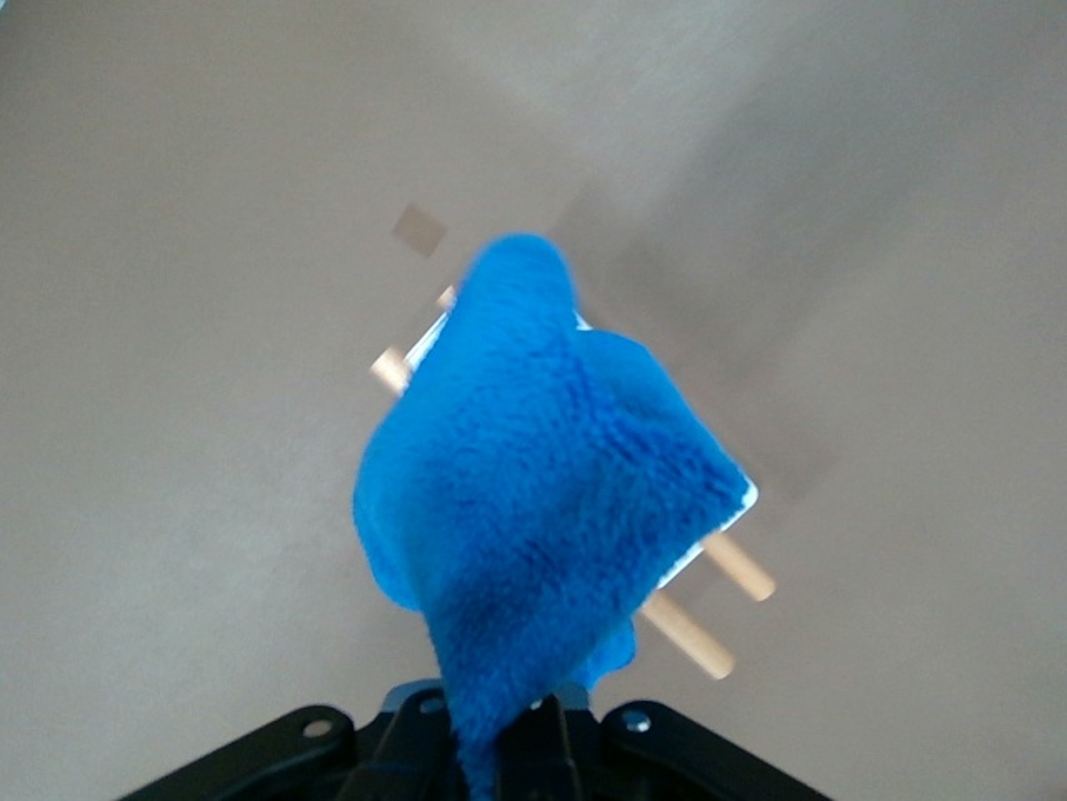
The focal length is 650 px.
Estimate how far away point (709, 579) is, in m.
0.46
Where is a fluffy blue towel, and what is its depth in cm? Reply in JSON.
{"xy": [542, 474], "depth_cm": 13.4}
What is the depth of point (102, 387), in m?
0.46
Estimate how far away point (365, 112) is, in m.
0.41
